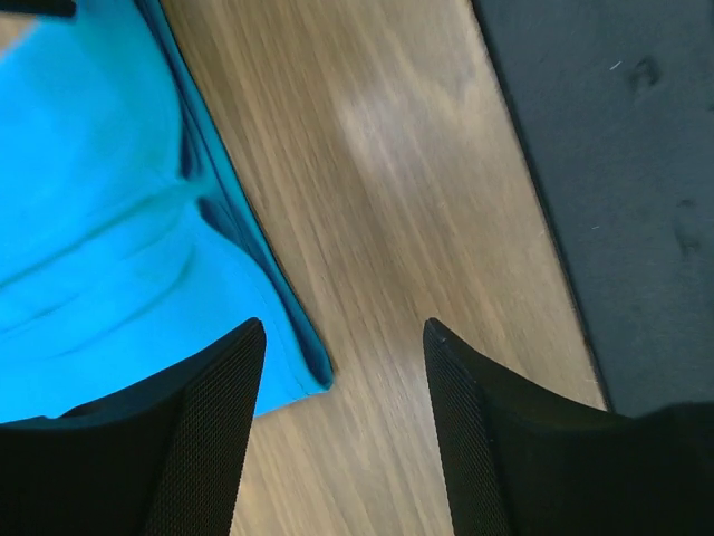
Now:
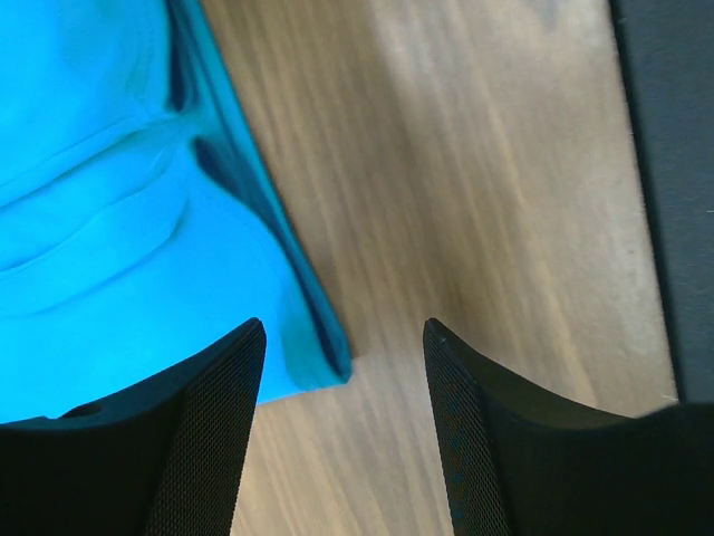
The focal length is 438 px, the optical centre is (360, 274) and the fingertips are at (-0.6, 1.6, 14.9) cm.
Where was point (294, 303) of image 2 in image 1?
[281, 325]
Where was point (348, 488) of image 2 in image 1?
[337, 493]
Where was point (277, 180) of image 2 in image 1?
[265, 227]
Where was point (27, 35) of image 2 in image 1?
[65, 126]
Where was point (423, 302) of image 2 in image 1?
[387, 318]
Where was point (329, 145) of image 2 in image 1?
[304, 196]
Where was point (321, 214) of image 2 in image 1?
[301, 252]
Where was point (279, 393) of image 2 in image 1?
[272, 406]
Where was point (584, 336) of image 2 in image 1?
[517, 336]
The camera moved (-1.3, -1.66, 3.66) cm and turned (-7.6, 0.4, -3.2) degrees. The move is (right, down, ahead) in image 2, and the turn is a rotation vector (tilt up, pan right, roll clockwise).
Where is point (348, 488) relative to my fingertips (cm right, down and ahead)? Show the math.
Same point in image 1: (337, 493)
Lens distortion: small
Without the rotation = (337, 493) rotated by (7.6, -0.4, 3.2) degrees = (325, 423)
Shift in y = 423 - 488 = -65 px
Pixels from centre = 423 - 274 = 149 px
Depth = (focal length * move down - pixels from centre * move ahead) / shift = (438 * (-1.66) - 149 * 3.66) / (-65) = (-727.08 - 545.34) / (-65) = -1272.42 / (-65) = 19.6 cm
Right of the camera = (x - centre x) * depth / focal length = (348 - 360) * 19.6 / 438 = -0.5 cm
Down from the camera = (y - centre y) * depth / focal length = (488 - 274) * 19.6 / 438 = 9.6 cm
From the fingertips = (right, down, depth) - fingertips = (-0.5, 9.6, 19.6) - (-0.6, 1.6, 14.9) = (0.1, 8.0, 4.7) cm
If I closed now, would that point be between the fingertips? no
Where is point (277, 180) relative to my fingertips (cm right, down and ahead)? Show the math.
Same point in image 1: (265, 227)
Lens distortion: small
Without the rotation = (265, 227) rotated by (7.6, -0.4, 3.2) degrees = (264, 161)
Shift in y = 161 - 180 = -19 px
Pixels from centre = 161 - 274 = -113 px
Depth = (focal length * move down - pixels from centre * move ahead) / shift = (438 * (-1.66) - (-113) * 3.66) / (-19) = (-727.08 - (-413.58)) / (-19) = -313.5 / (-19) = 16.5 cm
Right of the camera = (x - centre x) * depth / focal length = (277 - 360) * 16.5 / 438 = -3.1 cm
Down from the camera = (y - centre y) * depth / focal length = (180 - 274) * 16.5 / 438 = -3.5 cm
From the fingertips = (right, down, depth) - fingertips = (-3.1, -3.5, 16.5) - (-0.6, 1.6, 14.9) = (-2.5, -5.1, 1.6) cm
If I closed now, would that point be between the fingertips? no
